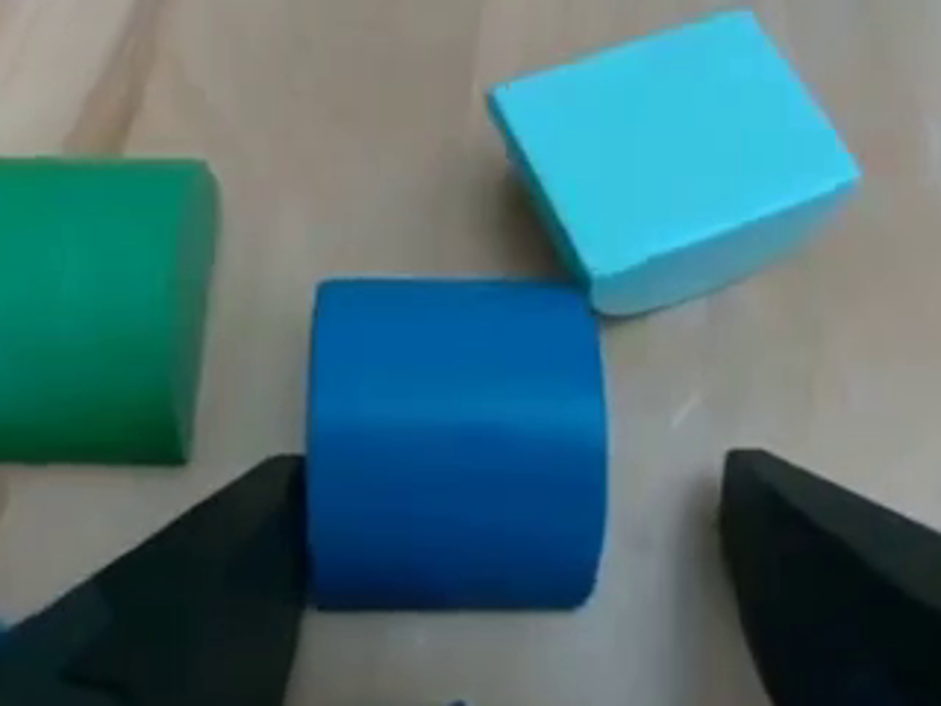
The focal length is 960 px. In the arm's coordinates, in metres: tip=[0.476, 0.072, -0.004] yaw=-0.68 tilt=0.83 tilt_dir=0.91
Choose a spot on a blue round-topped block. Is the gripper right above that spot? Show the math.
Blue round-topped block: at (457, 439)
Where the gripper would land: (507, 495)
Offset right in the picture ≈ -0.006 m
Offset up in the picture ≈ -0.001 m
Picture right, in the arm's axes = (cos(yaw), sin(yaw)) = (cos(-0.68), sin(-0.68)) = (0.778, -0.629)
Picture up, in the arm's axes = (-sin(yaw), cos(yaw)) = (0.629, 0.778)
Move = offset right × picture right + offset up × picture up = -0.006 × (0.778, -0.629) + (-0.001) × (0.629, 0.778) = (-0.005, 0.003) m
Target = tip + move = (0.476, 0.072) + (-0.005, 0.003) = (0.471, 0.075) m
Distance to move = √((-0.005)² + 0.003²) = 0.006 m
Lined up (within 0.02 m)? 0.006 < 0.02, so yes
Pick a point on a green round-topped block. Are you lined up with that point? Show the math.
Green round-topped block: at (48, 345)
Where the gripper would land: (507, 495)
Offset right in the picture ≈ -0.049 m
Offset up in the picture ≈ 0.012 m
Picture right, in the arm's axes = (cos(yaw), sin(yaw)) = (cos(-0.68), sin(-0.68)) = (0.778, -0.629)
Picture up, in the arm's axes = (-sin(yaw), cos(yaw)) = (0.629, 0.778)
Move = offset right × picture right + offset up × picture up = -0.049 × (0.778, -0.629) + 0.012 × (0.629, 0.778) = (-0.031, 0.040) m
Target = tip + move = (0.476, 0.072) + (-0.031, 0.040) = (0.445, 0.112) m
Distance to move = √((-0.031)² + 0.040²) = 0.051 m
Lined up (within 0.02 m)? 0.051 ≥ 0.02, so no
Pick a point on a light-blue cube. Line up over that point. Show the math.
Light-blue cube: at (674, 151)
Where the gripper would land: (507, 495)
Offset right in the picture ≈ 0.020 m
Offset up in the picture ≈ 0.036 m
Picture right, in the arm's axes = (cos(yaw), sin(yaw)) = (cos(-0.68), sin(-0.68)) = (0.778, -0.629)
Picture up, in the arm's axes = (-sin(yaw), cos(yaw)) = (0.629, 0.778)
Move = offset right × picture right + offset up × picture up = 0.020 × (0.778, -0.629) + 0.036 × (0.629, 0.778) = (0.038, 0.015) m
Target = tip + move = (0.476, 0.072) + (0.038, 0.015) = (0.514, 0.087) m
Distance to move = √(0.038² + 0.015²) = 0.041 m
Lined up before moving (within 0.02 m)? 0.041 ≥ 0.02, so no
